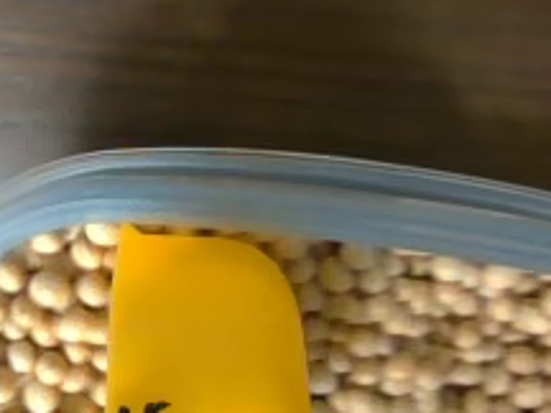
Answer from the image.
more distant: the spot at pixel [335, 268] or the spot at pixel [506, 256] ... The spot at pixel [335, 268].
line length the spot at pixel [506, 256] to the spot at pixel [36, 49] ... 115mm.
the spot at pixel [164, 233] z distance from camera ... 147mm.
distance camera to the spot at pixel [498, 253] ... 142mm.
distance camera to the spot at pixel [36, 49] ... 194mm.
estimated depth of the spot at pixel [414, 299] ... 183mm.
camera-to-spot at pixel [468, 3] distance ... 204mm.
